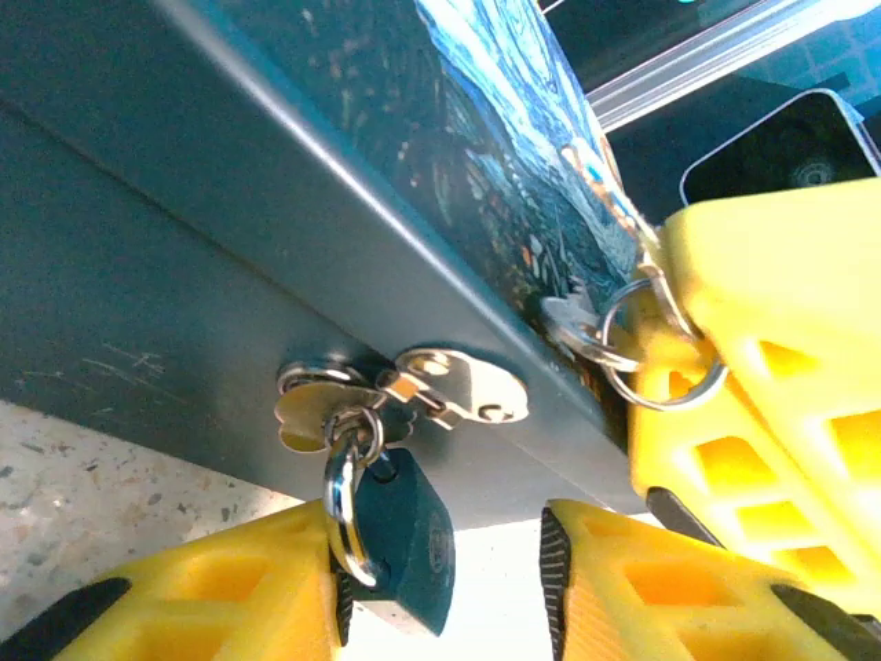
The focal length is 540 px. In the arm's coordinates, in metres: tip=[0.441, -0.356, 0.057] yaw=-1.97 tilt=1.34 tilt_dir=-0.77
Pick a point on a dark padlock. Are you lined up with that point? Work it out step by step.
Dark padlock: pixel (399, 530)
Going straight down, the gripper lands at: (447, 526)
Offset right in the picture: about -0.011 m
Offset up in the picture: about -0.004 m
Picture right, in the arm's axes = (cos(yaw), sin(yaw)) = (cos(-1.97), sin(-1.97)) = (-0.389, -0.921)
Picture up, in the arm's axes = (-sin(yaw), cos(yaw)) = (0.921, -0.389)
Move = offset right * picture right + offset up * picture up = -0.011 * (-0.389, -0.921) + (-0.004) * (0.921, -0.389) = (0.001, 0.012) m
New position = tip + move = (0.441, -0.356) + (0.001, 0.012) = (0.442, -0.344) m
Distance to move = sqrt(0.001^2 + 0.012^2) = 0.012 m
Lined up (within 0.02 m)? 0.012 < 0.02, so yes
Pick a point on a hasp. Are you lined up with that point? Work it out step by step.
Hasp: pixel (454, 389)
Going straight down, the gripper lands at: (447, 526)
Offset right in the picture: about -0.033 m
Offset up in the picture: about 0.002 m
Picture right, in the arm's axes = (cos(yaw), sin(yaw)) = (cos(-1.97), sin(-1.97)) = (-0.389, -0.921)
Picture up, in the arm's axes = (-sin(yaw), cos(yaw)) = (0.921, -0.389)
Move = offset right * picture right + offset up * picture up = -0.033 * (-0.389, -0.921) + 0.002 * (0.921, -0.389) = (0.015, 0.030) m
New position = tip + move = (0.441, -0.356) + (0.015, 0.030) = (0.456, -0.326) m
Distance to move = sqrt(0.015^2 + 0.030^2) = 0.034 m
Lined up (within 0.02 m)? 0.034 >= 0.02, so no
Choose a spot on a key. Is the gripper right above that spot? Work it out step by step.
Key: pixel (576, 328)
Going straight down, the gripper lands at: (447, 526)
Offset right in the picture: about -0.027 m, ignoring height (the point only appears right of the landing spot because of the viewpoint)
Offset up in the picture: about 0.010 m
Picture right, in the arm's axes = (cos(yaw), sin(yaw)) = (cos(-1.97), sin(-1.97)) = (-0.389, -0.921)
Picture up, in the arm's axes = (-sin(yaw), cos(yaw)) = (0.921, -0.389)
Move = offset right * picture right + offset up * picture up = -0.027 * (-0.389, -0.921) + 0.010 * (0.921, -0.389) = (0.020, 0.021) m
New position = tip + move = (0.441, -0.356) + (0.020, 0.021) = (0.461, -0.335) m
Distance to move = sqrt(0.020^2 + 0.021^2) = 0.029 m
Lined up (within 0.02 m)? 0.029 >= 0.02, so no
